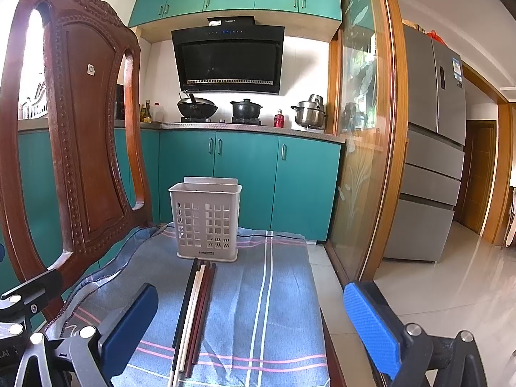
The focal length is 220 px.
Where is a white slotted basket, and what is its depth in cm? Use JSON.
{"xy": [204, 203], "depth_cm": 42.2}
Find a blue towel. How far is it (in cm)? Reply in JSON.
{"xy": [260, 371], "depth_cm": 22.0}
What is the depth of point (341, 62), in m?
1.37
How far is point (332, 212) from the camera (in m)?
1.52
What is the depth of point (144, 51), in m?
1.49
